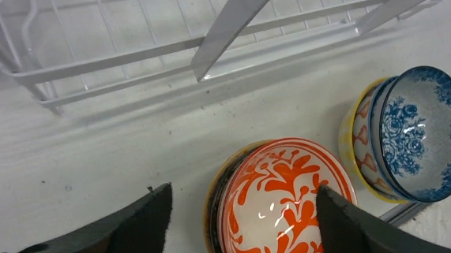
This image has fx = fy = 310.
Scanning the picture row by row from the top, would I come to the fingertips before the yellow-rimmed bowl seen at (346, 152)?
no
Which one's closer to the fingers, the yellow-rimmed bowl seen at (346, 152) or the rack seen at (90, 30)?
the yellow-rimmed bowl
